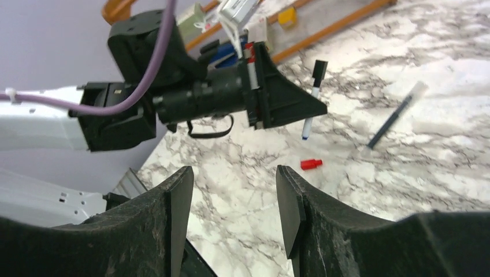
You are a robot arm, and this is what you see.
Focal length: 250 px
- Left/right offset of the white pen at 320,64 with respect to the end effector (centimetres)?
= right by 9.9
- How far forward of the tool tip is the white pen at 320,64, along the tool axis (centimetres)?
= 18.3
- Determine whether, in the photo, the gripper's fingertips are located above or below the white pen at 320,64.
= below
